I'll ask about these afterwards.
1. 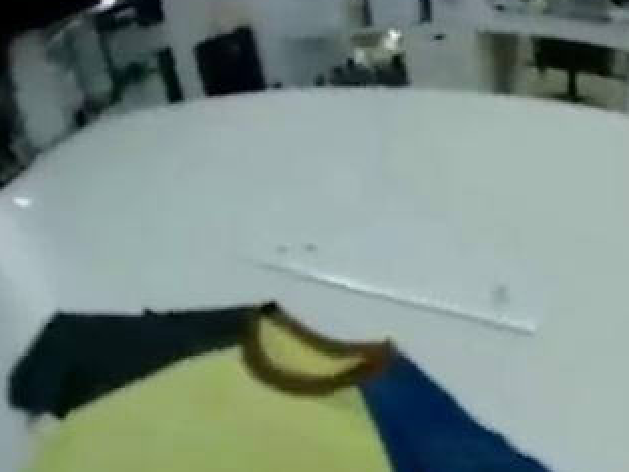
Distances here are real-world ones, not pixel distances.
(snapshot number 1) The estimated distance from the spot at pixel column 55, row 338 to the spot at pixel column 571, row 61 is 10.3 ft.
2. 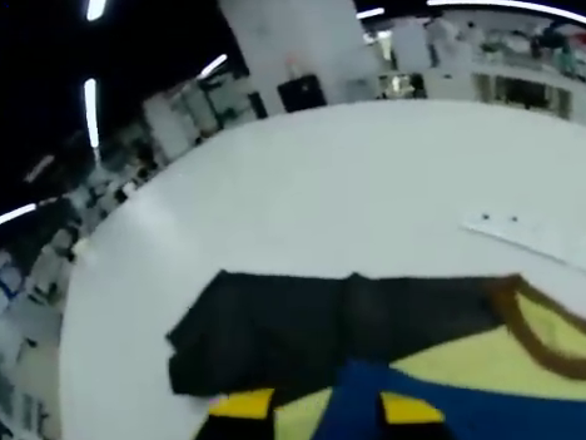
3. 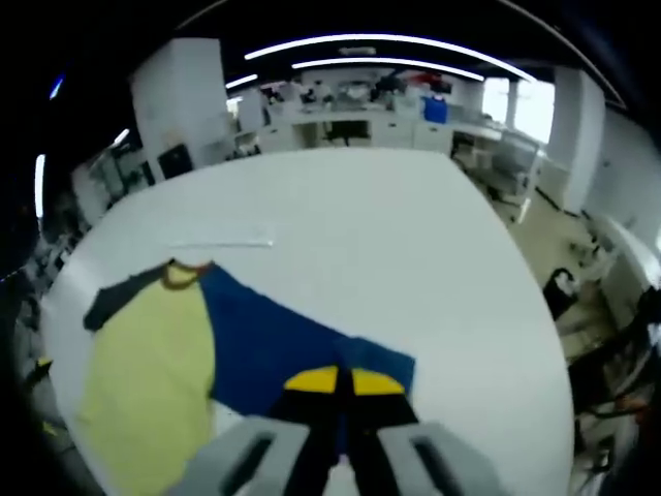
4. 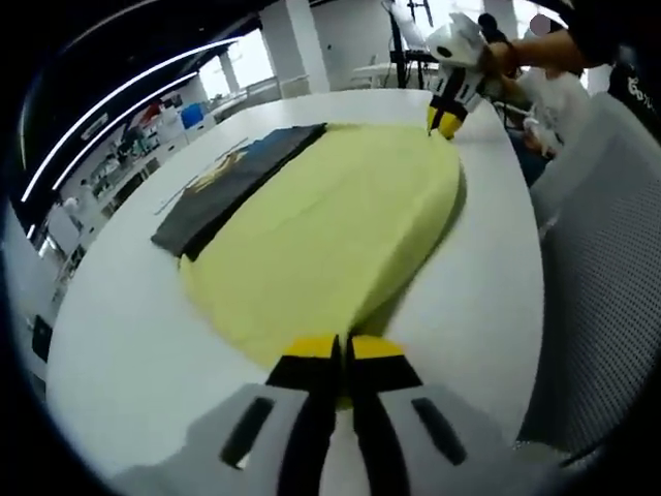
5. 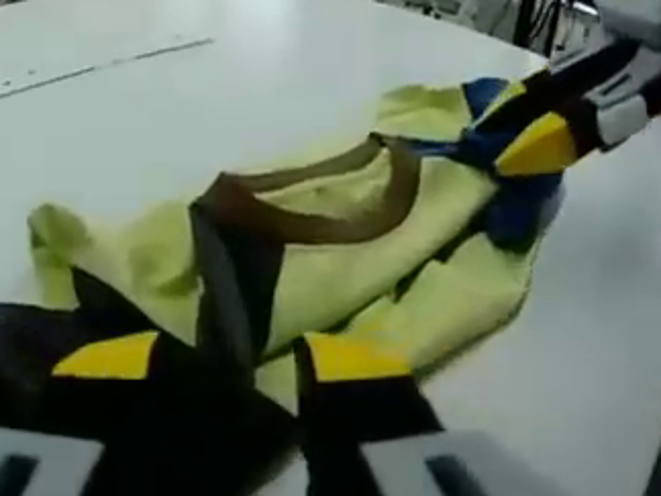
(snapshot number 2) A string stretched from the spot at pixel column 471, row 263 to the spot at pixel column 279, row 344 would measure 0.6 ft.
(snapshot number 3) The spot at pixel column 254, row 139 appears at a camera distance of 8.4 ft.
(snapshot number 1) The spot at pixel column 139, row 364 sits 1.2 ft from the camera.
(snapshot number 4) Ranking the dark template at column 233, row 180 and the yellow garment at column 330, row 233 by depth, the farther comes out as the dark template.
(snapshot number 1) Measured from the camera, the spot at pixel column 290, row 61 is 8.8 ft away.
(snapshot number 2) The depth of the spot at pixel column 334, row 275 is 0.8 ft.
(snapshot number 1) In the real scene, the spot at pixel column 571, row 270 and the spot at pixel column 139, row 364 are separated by 1.3 ft, point to point.
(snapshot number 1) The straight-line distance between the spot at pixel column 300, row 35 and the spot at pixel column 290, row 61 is 0.7 ft.
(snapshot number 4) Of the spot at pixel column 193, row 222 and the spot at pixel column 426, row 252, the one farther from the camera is the spot at pixel column 193, row 222.
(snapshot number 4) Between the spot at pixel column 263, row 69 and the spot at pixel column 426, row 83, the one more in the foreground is the spot at pixel column 426, row 83.
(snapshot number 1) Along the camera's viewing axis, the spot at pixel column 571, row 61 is 7.8 ft out.
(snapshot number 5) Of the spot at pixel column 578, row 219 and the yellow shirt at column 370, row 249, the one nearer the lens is the yellow shirt at column 370, row 249.
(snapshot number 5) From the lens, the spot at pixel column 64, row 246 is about 0.6 ft away.
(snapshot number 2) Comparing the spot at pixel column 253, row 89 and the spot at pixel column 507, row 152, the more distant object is the spot at pixel column 253, row 89.
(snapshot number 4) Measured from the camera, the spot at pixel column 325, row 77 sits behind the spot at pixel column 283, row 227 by 10.9 ft.
